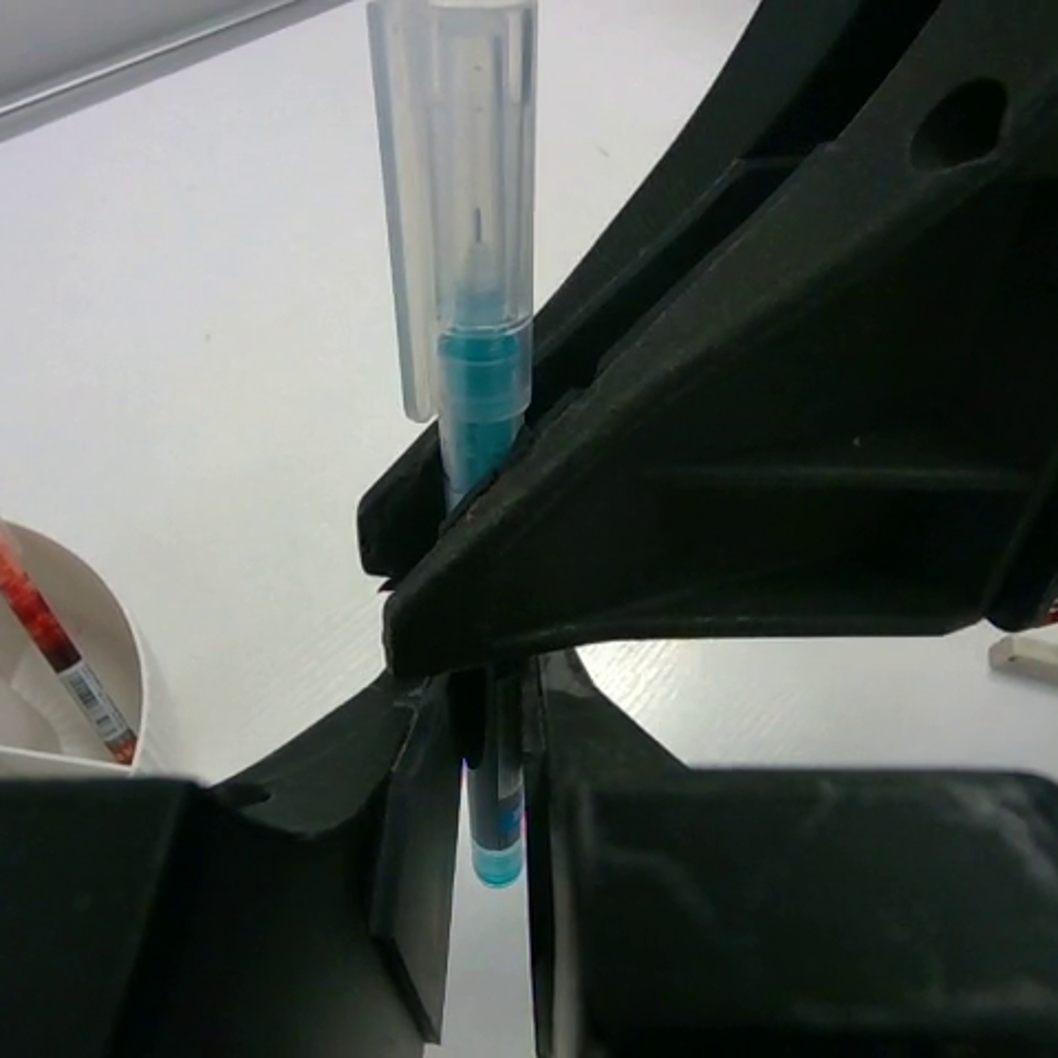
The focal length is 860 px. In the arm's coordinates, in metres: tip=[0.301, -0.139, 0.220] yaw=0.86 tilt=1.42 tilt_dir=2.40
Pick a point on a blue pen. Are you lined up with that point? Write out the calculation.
Blue pen: pixel (455, 60)
Where the gripper would land if lowered vertically: (492, 634)
Gap right in the picture ≈ -0.016 m
Gap up in the picture ≈ 0.010 m
Picture right, in the arm's axes = (cos(yaw), sin(yaw)) = (cos(0.86), sin(0.86)) = (0.652, 0.758)
Picture up, in the arm's axes = (-sin(yaw), cos(yaw)) = (-0.758, 0.652)
Move = gap right * picture right + gap up * picture up = -0.016 * (0.652, 0.758) + 0.010 * (-0.758, 0.652) = (-0.018, -0.006) m
Goal = tip + move = (0.301, -0.139) + (-0.018, -0.006) = (0.283, -0.145) m
Distance to move = sqrt((-0.018)^2 + (-0.006)^2) = 0.019 m
Lined up (within 0.02 m)? 0.019 < 0.02, so yes
